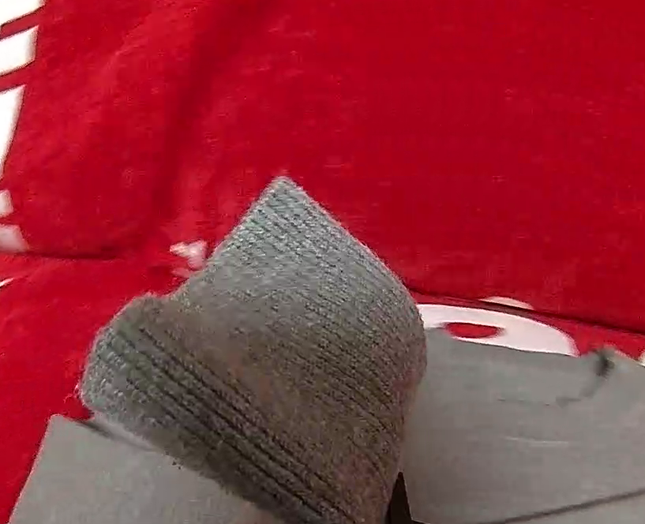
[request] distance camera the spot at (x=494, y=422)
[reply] Approximately 0.255 m.
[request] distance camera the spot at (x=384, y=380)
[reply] Approximately 0.106 m.
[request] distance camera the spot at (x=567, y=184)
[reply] Approximately 0.260 m.
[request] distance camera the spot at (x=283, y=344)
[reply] Approximately 0.092 m.
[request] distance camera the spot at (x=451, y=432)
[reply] Approximately 0.250 m.
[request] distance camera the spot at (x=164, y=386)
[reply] Approximately 0.070 m.
